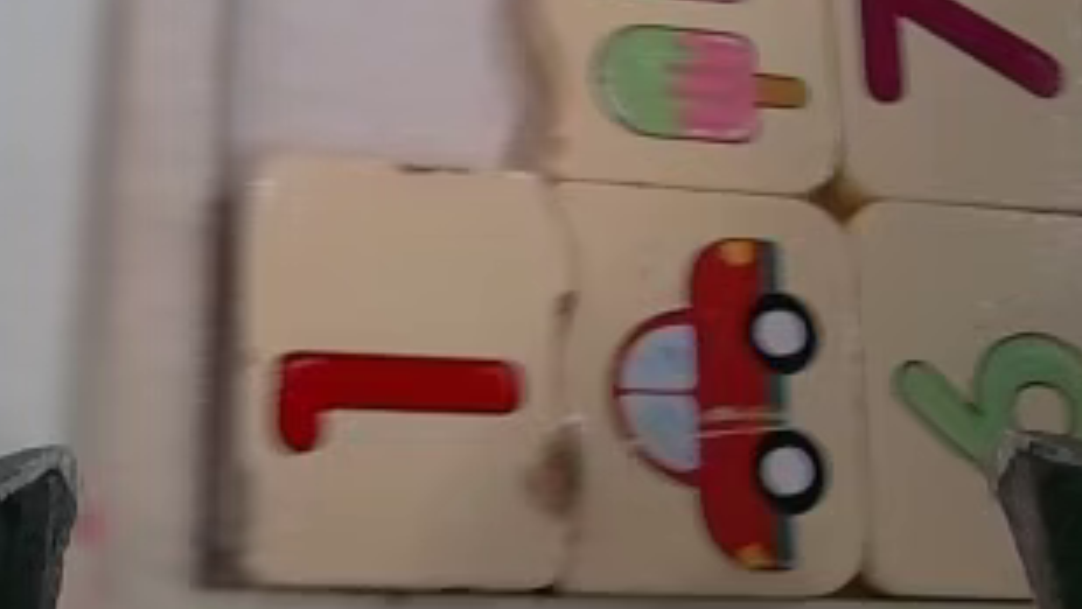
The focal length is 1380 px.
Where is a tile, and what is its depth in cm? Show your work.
Pixel: (712, 330)
Edge pixels: (711, 196), (715, 591)
Apparent size = sqrt((715 - 711)^2 + (591 - 196)^2) = 395 px
Real size: about 3.5 cm
Depth = focal length * real size / apparent size = 1380 * 3.5 / 395 = 12.2 cm
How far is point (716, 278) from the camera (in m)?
0.12
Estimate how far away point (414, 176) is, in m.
0.12
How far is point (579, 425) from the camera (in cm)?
11.7
